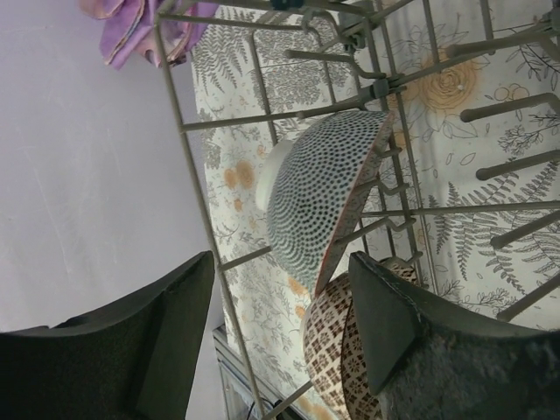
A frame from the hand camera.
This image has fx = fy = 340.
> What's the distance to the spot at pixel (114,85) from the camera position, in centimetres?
47.5 centimetres
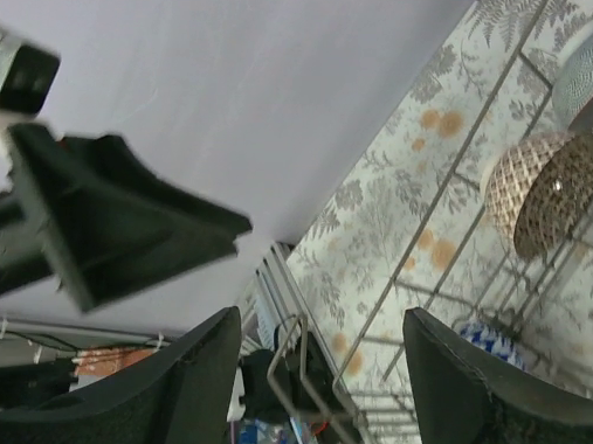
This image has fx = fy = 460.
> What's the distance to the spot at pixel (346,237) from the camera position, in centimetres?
71.7 centimetres
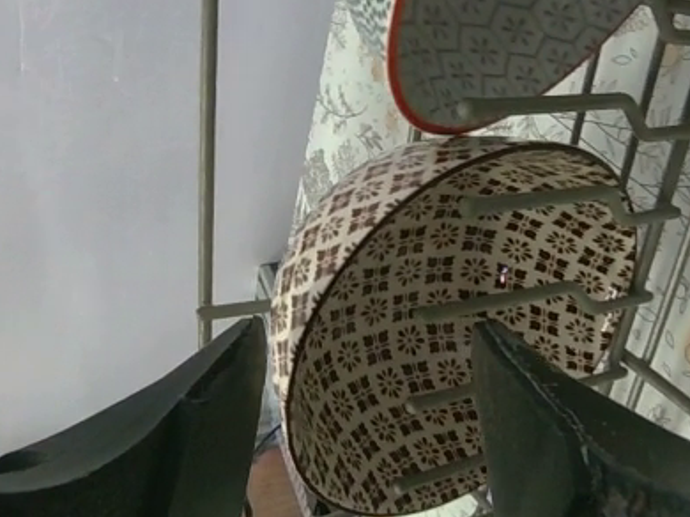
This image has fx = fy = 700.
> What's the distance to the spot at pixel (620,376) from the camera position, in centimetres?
25.3 centimetres
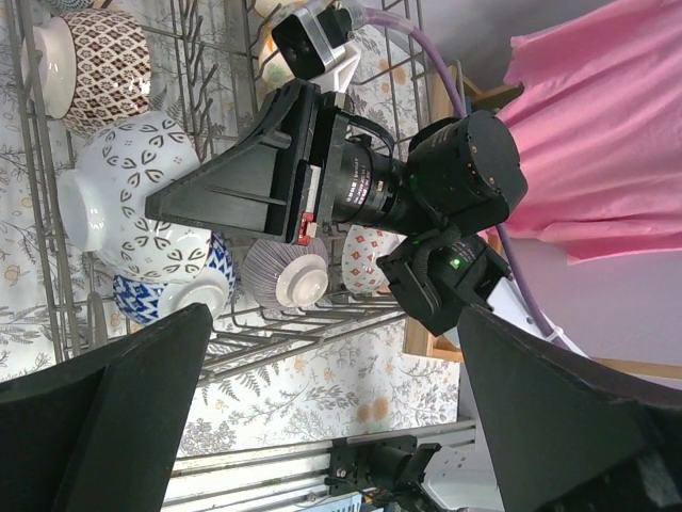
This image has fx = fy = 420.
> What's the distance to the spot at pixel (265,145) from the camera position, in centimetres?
25.5 centimetres
